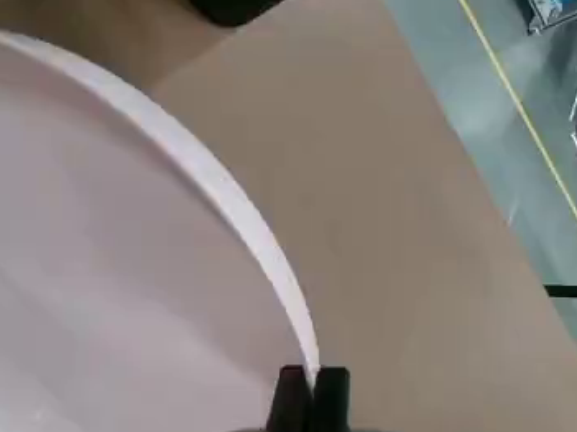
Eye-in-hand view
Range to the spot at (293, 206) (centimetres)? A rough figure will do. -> 59 centimetres or so.
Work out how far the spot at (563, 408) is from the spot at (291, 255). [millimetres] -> Close to 534 millimetres.
